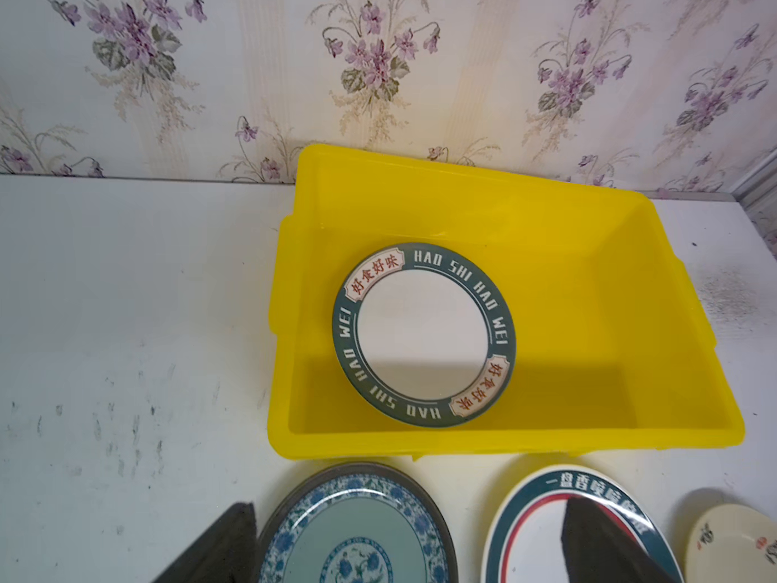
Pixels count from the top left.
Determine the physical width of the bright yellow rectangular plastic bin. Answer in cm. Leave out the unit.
24.0

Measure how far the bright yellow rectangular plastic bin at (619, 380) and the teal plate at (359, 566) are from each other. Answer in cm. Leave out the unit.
30.8

